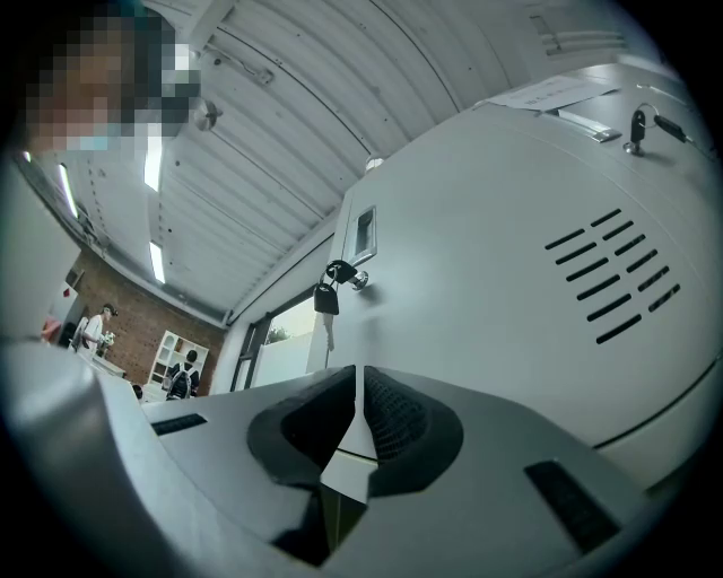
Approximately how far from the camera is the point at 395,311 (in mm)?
120

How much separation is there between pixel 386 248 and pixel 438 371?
116mm

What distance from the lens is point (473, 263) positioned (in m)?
0.095

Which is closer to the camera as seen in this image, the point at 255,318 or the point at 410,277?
the point at 410,277

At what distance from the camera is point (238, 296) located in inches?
112.74

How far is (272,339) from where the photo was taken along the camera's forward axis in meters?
2.207

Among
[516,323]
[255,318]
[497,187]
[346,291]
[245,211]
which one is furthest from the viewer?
[255,318]

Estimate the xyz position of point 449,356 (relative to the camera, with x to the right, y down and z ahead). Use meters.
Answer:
(0.046, 0.037, 0.082)

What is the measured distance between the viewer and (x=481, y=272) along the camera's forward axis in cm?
8.9

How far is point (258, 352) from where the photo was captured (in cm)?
227.9

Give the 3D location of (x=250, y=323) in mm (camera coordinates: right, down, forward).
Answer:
(-2348, 763, 3196)

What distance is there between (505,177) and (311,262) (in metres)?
1.733

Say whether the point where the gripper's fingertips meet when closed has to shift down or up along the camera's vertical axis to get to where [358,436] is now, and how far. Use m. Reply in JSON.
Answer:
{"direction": "down", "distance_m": 0.056}

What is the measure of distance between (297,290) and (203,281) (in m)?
2.187

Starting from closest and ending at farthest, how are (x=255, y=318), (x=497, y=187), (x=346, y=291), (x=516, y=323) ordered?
1. (x=516, y=323)
2. (x=497, y=187)
3. (x=346, y=291)
4. (x=255, y=318)

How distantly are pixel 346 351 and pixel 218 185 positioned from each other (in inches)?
80.30

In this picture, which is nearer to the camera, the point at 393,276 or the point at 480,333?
the point at 480,333

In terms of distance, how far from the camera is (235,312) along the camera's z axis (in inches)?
126.09

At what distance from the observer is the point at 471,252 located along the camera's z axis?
9.9 centimetres

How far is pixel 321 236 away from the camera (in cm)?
151.0

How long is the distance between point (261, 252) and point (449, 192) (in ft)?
7.519

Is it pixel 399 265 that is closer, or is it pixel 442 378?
pixel 442 378

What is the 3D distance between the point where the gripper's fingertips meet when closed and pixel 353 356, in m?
0.021

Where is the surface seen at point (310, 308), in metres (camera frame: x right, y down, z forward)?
(-0.591, 0.246, 1.900)

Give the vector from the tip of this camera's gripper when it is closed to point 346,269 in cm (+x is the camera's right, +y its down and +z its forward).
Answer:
(-0.7, -6.9, 4.2)

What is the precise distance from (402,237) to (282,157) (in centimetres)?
152.5

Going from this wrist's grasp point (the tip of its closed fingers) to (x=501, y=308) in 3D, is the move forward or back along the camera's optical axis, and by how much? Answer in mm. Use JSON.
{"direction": "back", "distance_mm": 33}
